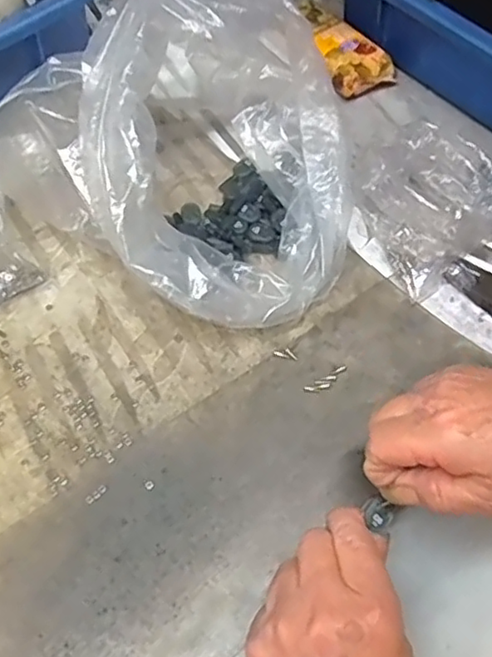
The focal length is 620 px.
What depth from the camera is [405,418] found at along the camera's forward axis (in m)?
0.290

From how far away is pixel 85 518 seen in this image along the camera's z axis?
34.9 centimetres

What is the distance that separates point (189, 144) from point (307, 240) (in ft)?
0.465

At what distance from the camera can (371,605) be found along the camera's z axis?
0.855ft

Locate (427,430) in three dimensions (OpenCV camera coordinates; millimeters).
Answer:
(80, 45, 275)

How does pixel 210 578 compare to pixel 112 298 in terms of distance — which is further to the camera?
pixel 112 298

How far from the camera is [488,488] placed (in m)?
0.270

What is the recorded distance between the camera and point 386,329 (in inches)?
15.97

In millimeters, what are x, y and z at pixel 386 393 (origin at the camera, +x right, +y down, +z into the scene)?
(87, 40, 384)

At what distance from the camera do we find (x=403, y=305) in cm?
41.3

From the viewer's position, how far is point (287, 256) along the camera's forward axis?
42.3 cm

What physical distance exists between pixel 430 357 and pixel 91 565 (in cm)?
23.4

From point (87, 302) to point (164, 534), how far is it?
0.164m

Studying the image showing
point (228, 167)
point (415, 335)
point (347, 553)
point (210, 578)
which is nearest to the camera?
point (347, 553)

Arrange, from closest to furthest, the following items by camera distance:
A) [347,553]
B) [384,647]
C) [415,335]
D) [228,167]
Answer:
1. [384,647]
2. [347,553]
3. [415,335]
4. [228,167]

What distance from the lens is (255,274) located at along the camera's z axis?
0.394 meters

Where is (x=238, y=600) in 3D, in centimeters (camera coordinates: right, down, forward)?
(-0.4, 14.1, 32.7)

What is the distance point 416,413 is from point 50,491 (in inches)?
8.25

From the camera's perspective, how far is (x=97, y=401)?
1.262ft

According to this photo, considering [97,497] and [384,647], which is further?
[97,497]

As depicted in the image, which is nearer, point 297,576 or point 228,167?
point 297,576

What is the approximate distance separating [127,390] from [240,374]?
7.1cm

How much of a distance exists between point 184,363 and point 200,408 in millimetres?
33
